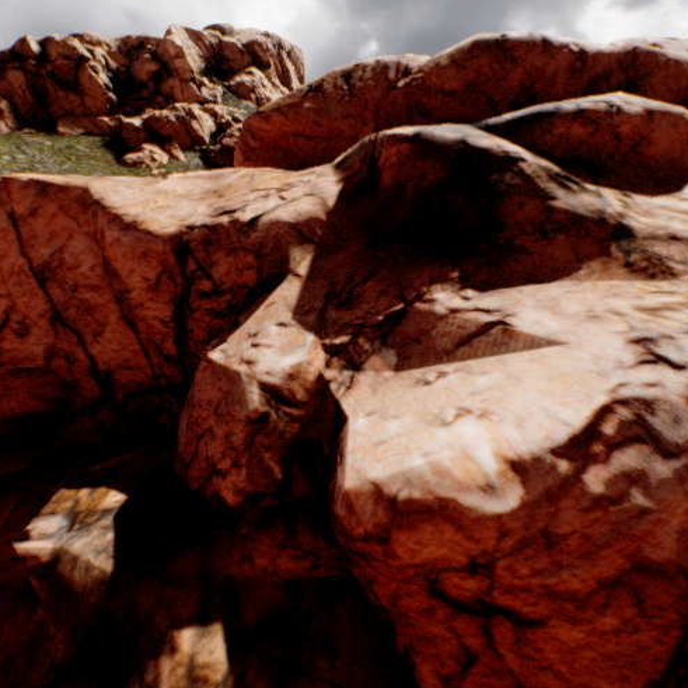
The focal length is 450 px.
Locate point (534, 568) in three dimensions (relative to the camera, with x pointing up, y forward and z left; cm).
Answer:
(-331, 711, -282)

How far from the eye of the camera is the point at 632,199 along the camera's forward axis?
13.5 meters

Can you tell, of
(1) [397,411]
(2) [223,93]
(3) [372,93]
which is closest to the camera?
(1) [397,411]

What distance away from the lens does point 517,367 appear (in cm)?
967

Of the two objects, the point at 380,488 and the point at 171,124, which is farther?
the point at 171,124

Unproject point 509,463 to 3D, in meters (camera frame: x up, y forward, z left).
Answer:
(-1.85, 7.38, -2.59)

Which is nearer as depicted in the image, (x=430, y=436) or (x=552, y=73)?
(x=430, y=436)

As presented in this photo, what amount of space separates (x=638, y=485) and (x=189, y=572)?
9094mm

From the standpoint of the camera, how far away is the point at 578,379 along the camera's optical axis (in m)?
8.68

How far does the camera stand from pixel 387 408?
33.8ft

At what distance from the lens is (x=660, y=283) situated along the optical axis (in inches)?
432

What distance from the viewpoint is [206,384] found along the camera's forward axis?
12.1 meters

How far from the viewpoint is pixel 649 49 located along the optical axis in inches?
681

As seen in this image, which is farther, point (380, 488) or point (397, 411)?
point (397, 411)

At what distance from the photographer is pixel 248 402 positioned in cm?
1098

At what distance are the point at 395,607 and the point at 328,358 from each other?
18.8 feet

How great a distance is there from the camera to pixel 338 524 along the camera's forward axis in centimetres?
821

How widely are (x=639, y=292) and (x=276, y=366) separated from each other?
8.89 m

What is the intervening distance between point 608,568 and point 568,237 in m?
8.65

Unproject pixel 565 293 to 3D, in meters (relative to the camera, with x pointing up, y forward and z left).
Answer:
(1.30, 11.39, -5.49)

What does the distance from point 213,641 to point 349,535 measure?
421 centimetres

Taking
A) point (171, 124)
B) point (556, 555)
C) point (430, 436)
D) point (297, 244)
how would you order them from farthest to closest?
point (171, 124) > point (297, 244) > point (430, 436) > point (556, 555)

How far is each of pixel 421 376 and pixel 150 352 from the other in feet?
36.1
